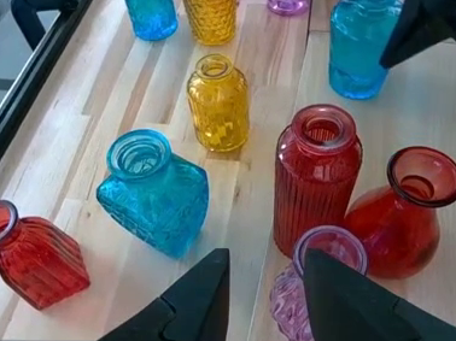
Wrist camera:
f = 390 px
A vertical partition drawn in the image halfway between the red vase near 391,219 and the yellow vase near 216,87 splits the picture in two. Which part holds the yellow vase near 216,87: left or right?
Left
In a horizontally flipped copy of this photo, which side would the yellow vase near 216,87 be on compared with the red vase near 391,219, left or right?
Right
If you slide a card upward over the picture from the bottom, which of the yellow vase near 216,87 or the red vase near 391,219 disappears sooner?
The red vase
